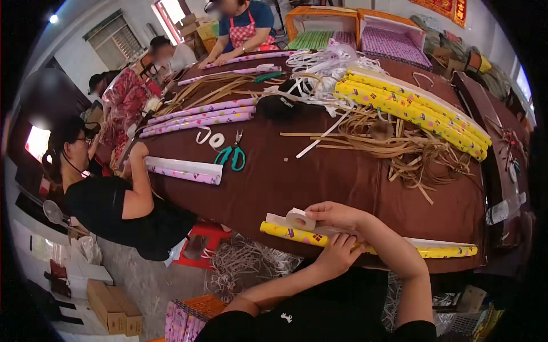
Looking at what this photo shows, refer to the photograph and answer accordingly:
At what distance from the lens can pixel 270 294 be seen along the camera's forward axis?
329 mm

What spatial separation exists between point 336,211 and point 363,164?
200 mm

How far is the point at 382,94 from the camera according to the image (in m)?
0.480

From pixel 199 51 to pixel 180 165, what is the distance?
400.8cm

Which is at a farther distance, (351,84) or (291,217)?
(351,84)

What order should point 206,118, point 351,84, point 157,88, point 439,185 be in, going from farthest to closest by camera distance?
point 157,88 > point 206,118 > point 351,84 > point 439,185

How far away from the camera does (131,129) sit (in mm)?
824

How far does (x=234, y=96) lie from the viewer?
0.694 meters

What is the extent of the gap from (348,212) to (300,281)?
0.184m

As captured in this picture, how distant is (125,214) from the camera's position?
420 mm

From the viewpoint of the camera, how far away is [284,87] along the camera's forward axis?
23.35 inches

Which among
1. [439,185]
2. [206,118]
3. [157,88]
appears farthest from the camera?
[157,88]

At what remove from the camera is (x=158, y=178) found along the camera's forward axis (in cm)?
60.8

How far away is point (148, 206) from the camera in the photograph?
501mm

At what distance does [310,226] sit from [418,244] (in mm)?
298

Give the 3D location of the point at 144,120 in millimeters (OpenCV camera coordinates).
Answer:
(-791, -313, 823)

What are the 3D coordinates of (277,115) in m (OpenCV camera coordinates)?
(0.013, -0.194, 0.587)

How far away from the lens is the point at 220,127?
0.628 metres

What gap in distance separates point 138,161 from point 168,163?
5.45 inches

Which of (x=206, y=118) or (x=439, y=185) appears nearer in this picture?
(x=439, y=185)

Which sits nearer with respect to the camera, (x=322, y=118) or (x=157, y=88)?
(x=322, y=118)

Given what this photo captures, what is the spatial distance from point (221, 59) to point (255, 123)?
25.53 inches

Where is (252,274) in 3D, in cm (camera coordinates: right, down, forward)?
(-14.6, 72.0, 106.4)
